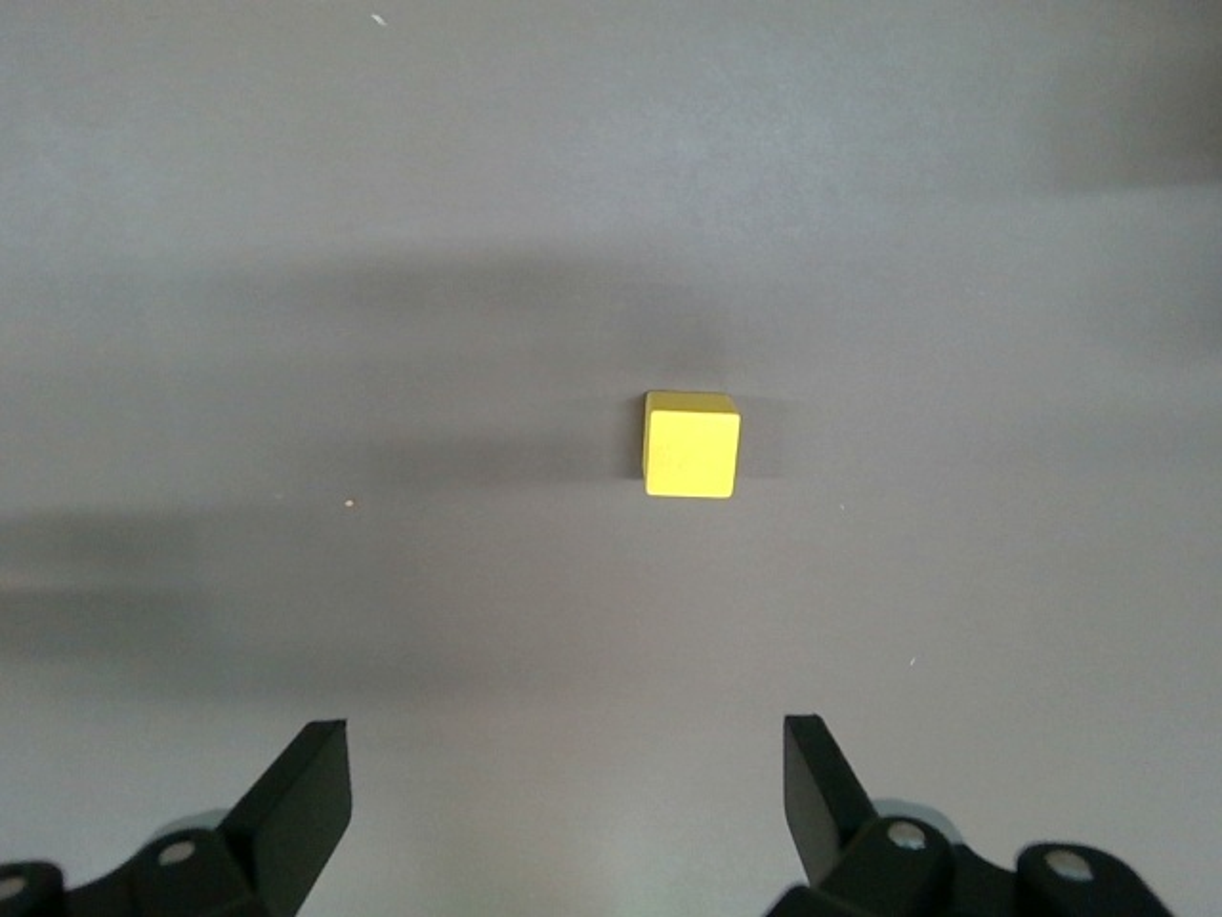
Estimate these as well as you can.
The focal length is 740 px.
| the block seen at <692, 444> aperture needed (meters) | 0.055 |
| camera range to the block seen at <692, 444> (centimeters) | 41.6 |
